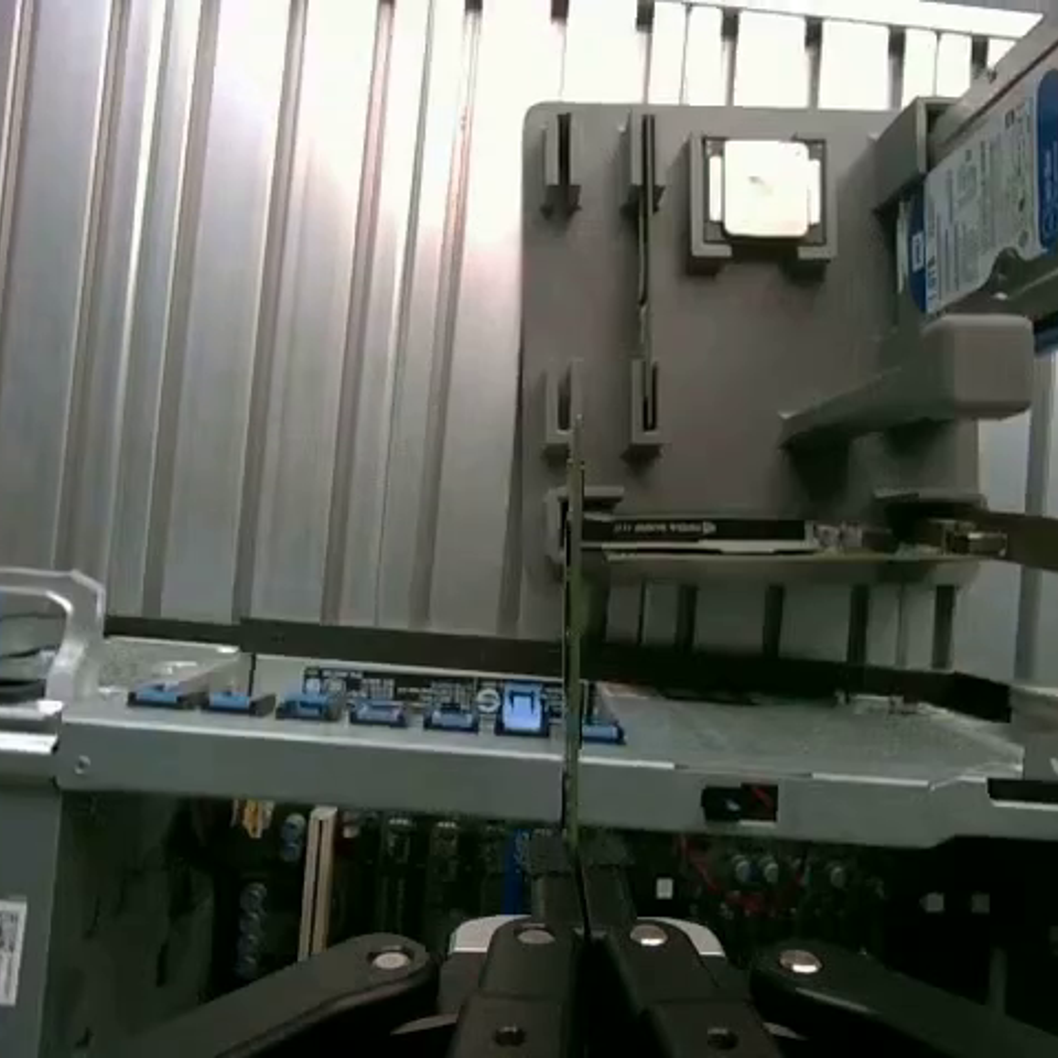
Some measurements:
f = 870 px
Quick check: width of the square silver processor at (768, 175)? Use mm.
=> 44mm
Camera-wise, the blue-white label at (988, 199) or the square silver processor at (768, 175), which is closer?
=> The blue-white label
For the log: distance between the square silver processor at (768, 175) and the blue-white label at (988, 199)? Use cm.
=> 9.6cm
